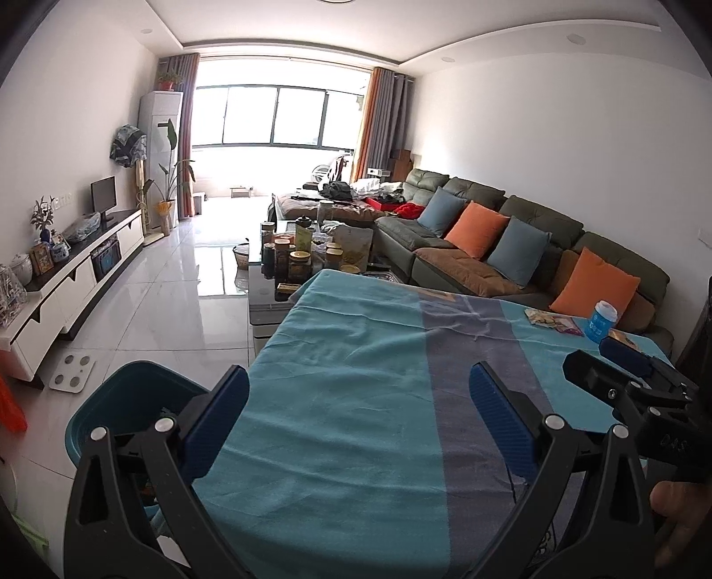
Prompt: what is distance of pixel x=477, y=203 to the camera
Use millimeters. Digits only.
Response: 2093

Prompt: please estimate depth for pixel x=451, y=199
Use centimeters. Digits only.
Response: 220.4

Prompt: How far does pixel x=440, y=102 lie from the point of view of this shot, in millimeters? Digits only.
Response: 2769

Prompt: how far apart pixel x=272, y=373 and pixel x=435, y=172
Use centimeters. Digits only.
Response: 300.1

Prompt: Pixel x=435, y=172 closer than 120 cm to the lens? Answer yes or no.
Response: No.

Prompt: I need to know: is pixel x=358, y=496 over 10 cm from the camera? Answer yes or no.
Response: Yes.

